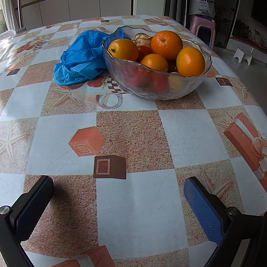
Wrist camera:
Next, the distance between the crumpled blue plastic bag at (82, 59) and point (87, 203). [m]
0.161 m

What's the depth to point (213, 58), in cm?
24.4 cm

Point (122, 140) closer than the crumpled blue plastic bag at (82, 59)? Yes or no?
Yes

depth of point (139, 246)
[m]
0.087 m

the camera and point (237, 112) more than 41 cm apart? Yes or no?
No

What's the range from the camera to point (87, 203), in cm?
10.2 cm

